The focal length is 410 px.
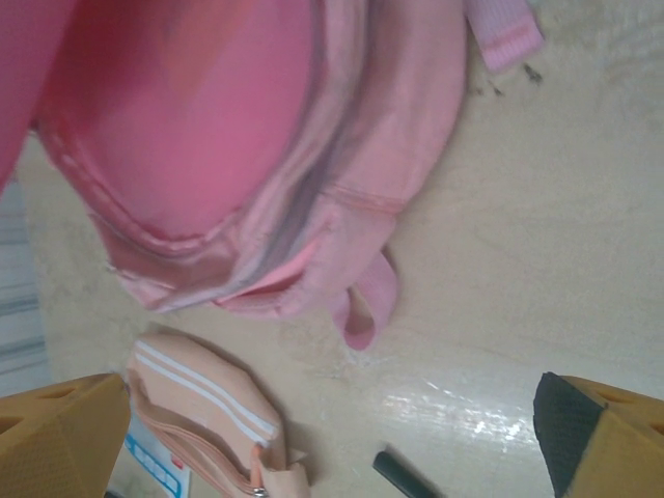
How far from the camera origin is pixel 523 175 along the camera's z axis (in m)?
0.200

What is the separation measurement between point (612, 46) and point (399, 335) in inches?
7.04

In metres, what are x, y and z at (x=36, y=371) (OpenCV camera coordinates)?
(-0.494, 0.212, 0.683)

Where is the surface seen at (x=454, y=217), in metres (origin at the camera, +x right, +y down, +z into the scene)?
(0.068, -0.016, 0.223)

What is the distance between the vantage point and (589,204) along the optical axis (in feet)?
0.603

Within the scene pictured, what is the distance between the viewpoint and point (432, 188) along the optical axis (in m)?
0.229

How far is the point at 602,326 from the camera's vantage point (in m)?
0.186

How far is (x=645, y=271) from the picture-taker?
6.86 inches

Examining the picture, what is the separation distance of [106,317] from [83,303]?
66 mm

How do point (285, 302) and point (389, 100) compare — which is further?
point (285, 302)

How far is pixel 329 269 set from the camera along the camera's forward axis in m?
0.210

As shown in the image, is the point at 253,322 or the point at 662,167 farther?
the point at 253,322

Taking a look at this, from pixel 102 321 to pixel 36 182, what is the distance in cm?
25.3

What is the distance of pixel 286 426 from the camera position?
1.066ft

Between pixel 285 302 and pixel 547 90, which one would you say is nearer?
pixel 547 90

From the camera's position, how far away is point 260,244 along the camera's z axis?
0.206m

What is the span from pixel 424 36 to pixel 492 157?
0.068 meters
